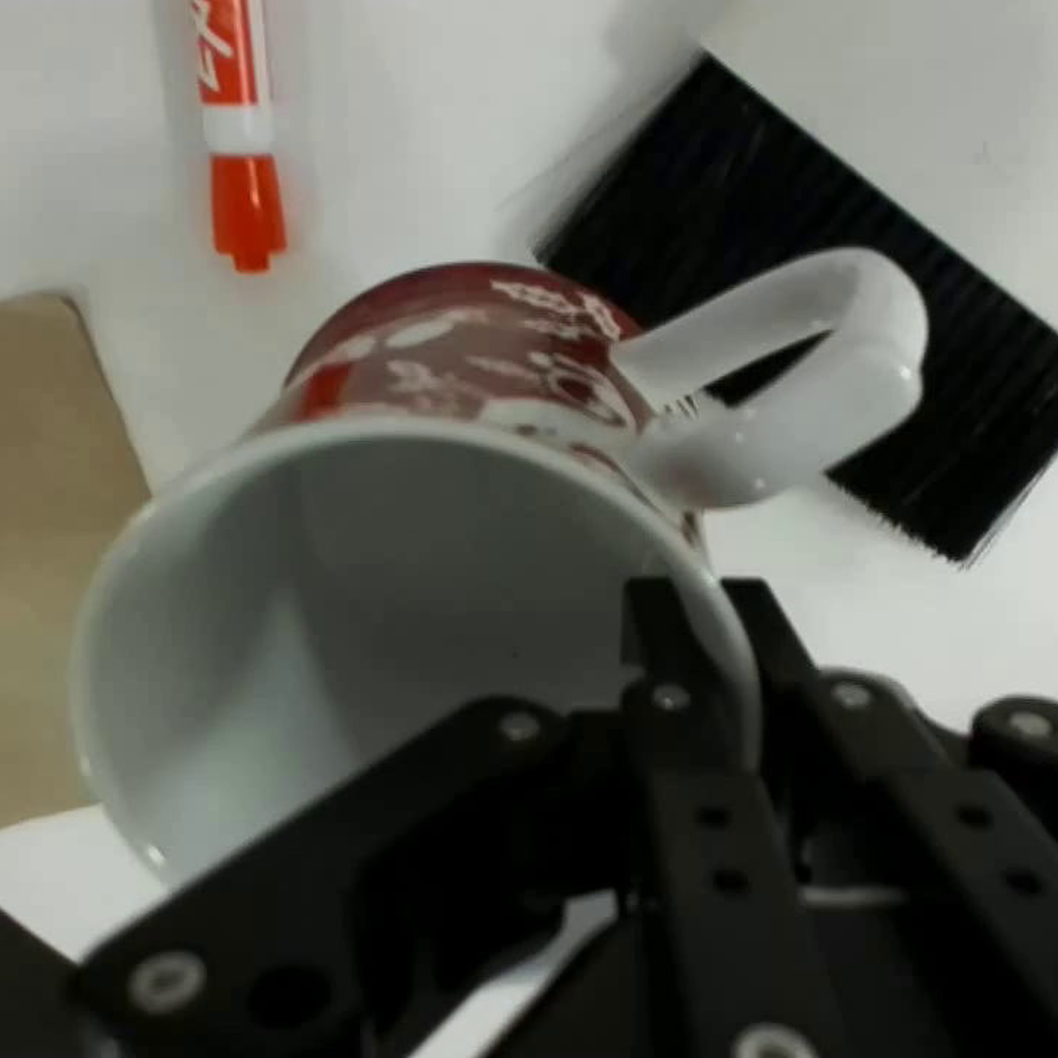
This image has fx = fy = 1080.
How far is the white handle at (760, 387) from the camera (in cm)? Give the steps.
True size ~ 4.1 cm
Edges: (627, 453), (923, 308)
Size in pixels = sqrt((923 - 627)**2 + (453 - 308)**2) = 330 px
Distance = focal length * true size / size in pixels = 1080 * 4.1 / 330 = 13.4 cm
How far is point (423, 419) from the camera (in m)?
0.131
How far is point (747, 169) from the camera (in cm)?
25.2
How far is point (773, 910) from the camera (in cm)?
8.4
